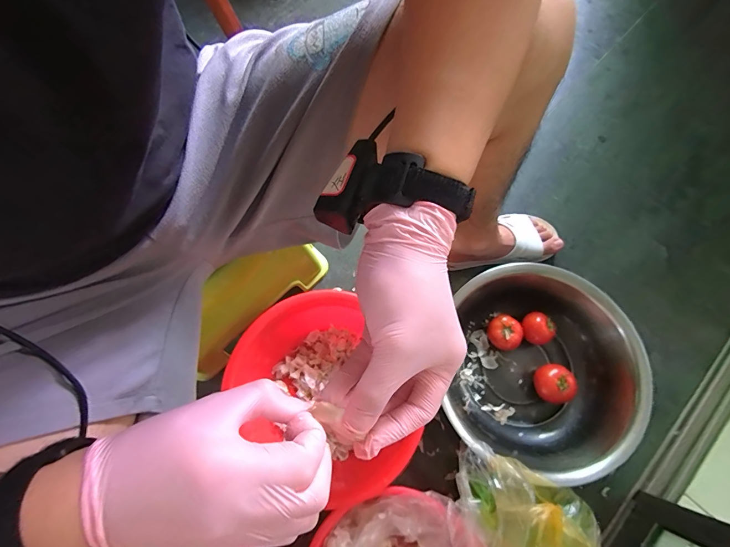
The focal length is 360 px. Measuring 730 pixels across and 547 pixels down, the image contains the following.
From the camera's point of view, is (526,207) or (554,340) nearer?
(554,340)

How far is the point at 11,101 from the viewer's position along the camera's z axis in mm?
188

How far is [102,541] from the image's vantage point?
0.185m

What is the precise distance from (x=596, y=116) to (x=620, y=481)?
843 mm

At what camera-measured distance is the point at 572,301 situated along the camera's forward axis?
0.705m

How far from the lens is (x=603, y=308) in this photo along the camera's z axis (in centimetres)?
67.4

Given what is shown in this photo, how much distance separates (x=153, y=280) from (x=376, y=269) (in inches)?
10.48

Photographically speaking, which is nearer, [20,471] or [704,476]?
[20,471]

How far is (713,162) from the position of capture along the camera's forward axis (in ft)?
2.895

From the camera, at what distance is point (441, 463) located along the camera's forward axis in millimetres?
763

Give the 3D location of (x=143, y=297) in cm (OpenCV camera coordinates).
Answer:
(-23.3, 2.5, 38.0)

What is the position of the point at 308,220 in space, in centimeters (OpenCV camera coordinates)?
(-6.8, -6.4, 43.5)

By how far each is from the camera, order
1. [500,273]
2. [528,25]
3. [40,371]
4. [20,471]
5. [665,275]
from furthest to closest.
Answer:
[665,275] → [500,273] → [40,371] → [528,25] → [20,471]

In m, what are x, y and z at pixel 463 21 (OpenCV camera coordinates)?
(0.062, -0.157, 0.225)

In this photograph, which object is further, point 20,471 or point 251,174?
point 251,174

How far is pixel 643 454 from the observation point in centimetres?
72.2

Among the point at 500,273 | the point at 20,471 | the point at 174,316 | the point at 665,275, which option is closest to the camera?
the point at 20,471

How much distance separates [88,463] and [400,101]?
0.969 feet

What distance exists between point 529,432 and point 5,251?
0.792 metres

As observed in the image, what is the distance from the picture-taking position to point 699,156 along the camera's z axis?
2.906ft

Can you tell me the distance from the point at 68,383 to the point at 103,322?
0.061m

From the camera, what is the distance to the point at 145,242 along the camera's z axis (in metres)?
0.339

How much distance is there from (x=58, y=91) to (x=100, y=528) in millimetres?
232
